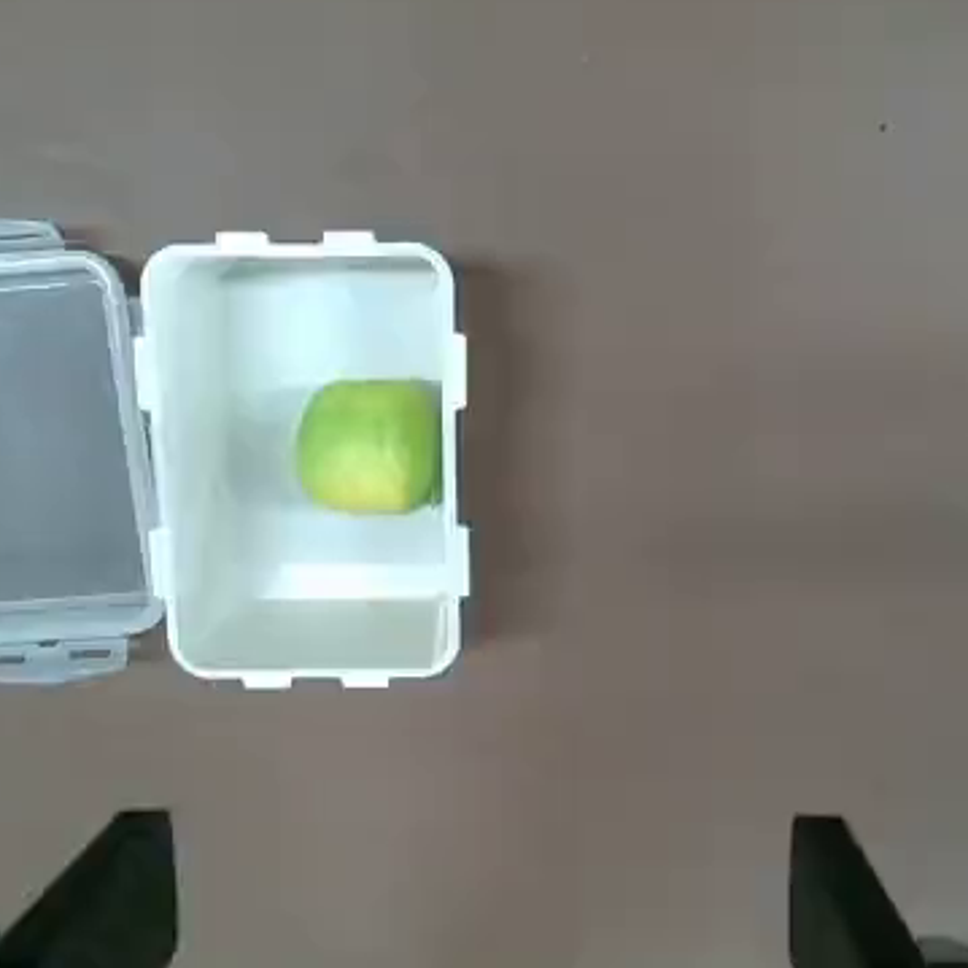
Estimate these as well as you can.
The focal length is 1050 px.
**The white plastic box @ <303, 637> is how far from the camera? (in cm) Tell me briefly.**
Along the camera's viewing axis, the white plastic box @ <303, 637> is 58.2 centimeters out.

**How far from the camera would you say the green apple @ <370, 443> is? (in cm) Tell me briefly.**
The distance between the lens and the green apple @ <370, 443> is 53.2 centimeters.

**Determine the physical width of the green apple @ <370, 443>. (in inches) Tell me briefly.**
The green apple @ <370, 443> measures 2.9 inches across.

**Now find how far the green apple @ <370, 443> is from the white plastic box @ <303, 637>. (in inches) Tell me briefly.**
As the crow flies, the white plastic box @ <303, 637> to the green apple @ <370, 443> is 4.9 inches.

